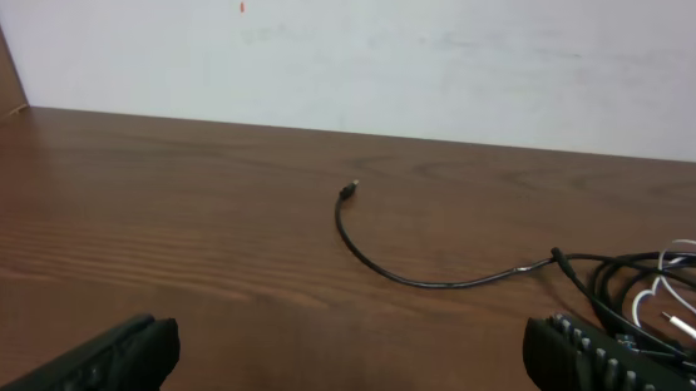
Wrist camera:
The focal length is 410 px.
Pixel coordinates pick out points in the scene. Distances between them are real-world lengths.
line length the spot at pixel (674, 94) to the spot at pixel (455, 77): 12 in
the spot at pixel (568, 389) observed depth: 3 in
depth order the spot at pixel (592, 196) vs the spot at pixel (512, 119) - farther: the spot at pixel (512, 119)
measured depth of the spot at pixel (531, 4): 20 in
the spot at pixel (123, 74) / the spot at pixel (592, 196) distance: 26 in
